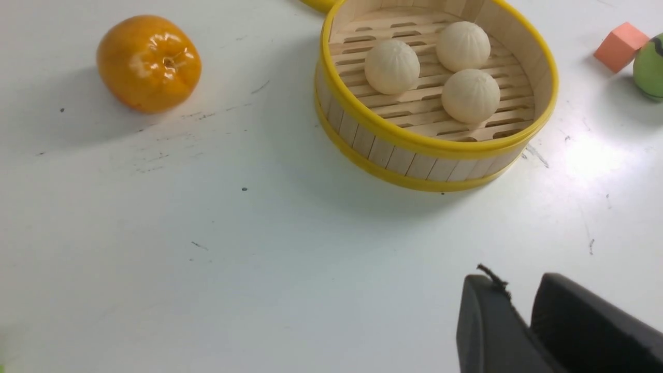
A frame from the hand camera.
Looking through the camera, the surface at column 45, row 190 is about 37.1 cm away.
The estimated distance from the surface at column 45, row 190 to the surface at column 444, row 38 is 36.5 cm.
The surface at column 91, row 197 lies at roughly 37.4 cm from the camera.
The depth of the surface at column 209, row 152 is 41.1 cm.
